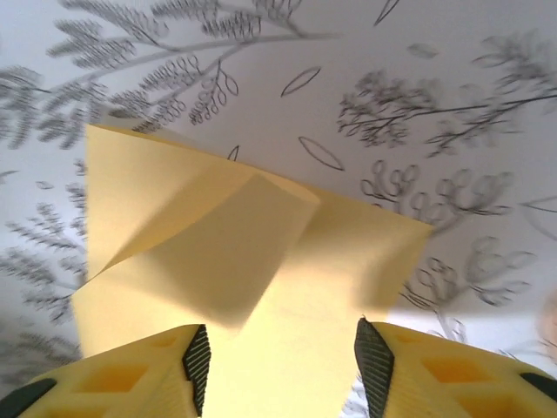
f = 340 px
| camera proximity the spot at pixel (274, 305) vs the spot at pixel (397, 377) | spot at pixel (397, 377) |
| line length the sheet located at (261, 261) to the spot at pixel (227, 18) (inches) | 2.6 |
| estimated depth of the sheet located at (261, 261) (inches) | 4.0 |
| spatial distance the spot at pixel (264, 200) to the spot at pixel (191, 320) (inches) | 2.1 |
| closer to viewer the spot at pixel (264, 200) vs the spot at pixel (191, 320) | spot at pixel (264, 200) |
